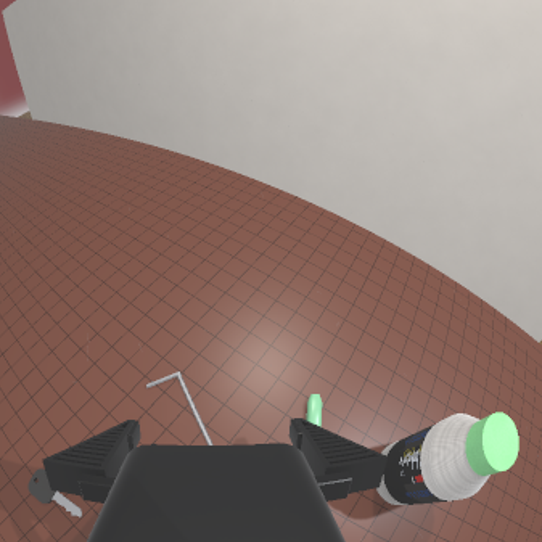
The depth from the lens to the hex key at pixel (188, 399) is 19.7 centimetres.
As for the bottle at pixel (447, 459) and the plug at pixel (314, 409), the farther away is the plug.
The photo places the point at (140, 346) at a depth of 22.2 centimetres.
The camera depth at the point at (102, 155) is 43.1 centimetres.
